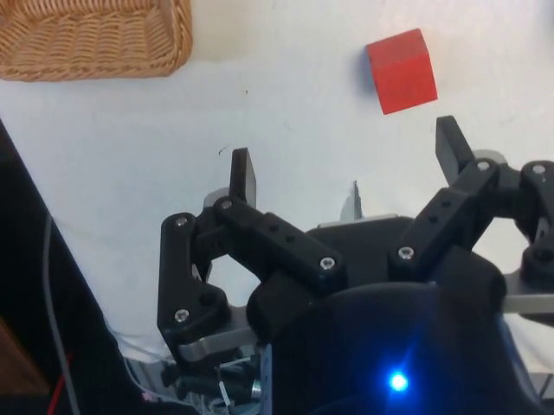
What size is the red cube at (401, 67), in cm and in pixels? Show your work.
Actual size ≈ 6.6 cm
Endpoints: (392, 37), (412, 105)
Size in pixels = sqrt((412 - 392)^2 + (105 - 37)^2) = 71 px
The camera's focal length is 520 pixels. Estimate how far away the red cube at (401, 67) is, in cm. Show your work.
Distance from the camera = focal length * actual size / size in pixels = 520 * 6.6 / 71 = 48.3 cm
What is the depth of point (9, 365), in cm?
99.4
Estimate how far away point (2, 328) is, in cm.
92.7
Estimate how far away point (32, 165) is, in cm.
61.4
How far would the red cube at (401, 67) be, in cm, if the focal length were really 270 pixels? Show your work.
Distance from the camera = focal length * actual size / size in pixels = 270 * 6.6 / 71 = 25.1 cm
